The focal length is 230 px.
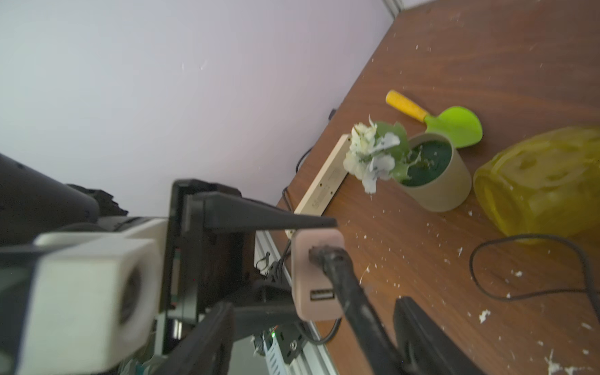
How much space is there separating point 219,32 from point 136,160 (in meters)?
0.342

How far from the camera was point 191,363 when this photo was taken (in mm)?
69

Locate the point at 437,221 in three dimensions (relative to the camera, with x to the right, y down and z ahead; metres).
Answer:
(0.194, 0.045, 0.315)

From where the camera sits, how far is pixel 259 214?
5.48 inches

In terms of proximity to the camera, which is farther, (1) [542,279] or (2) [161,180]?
(2) [161,180]

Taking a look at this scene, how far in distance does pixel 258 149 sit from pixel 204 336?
59.8cm

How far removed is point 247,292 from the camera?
0.520 feet

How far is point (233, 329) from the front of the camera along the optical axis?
95 mm

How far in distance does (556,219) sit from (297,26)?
625 mm

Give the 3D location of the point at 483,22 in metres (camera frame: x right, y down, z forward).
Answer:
(0.331, -0.278, 0.393)

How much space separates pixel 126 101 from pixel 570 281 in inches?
29.25

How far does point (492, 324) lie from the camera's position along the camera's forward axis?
0.232 metres

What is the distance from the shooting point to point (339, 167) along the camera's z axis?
0.487m

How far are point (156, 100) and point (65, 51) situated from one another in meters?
0.157

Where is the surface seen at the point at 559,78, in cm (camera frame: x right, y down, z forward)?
(32.7, -12.9, 27.2)

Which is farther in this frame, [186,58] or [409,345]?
[186,58]

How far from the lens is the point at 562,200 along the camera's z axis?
17.7 centimetres

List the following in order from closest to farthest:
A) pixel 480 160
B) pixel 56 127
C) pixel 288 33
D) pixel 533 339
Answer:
pixel 533 339 < pixel 480 160 < pixel 56 127 < pixel 288 33

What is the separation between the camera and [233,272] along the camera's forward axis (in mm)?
172

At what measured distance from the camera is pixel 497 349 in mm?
223

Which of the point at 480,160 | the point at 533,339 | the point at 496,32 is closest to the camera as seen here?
the point at 533,339

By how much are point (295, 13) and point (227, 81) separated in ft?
0.787

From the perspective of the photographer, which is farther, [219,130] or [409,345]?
[219,130]
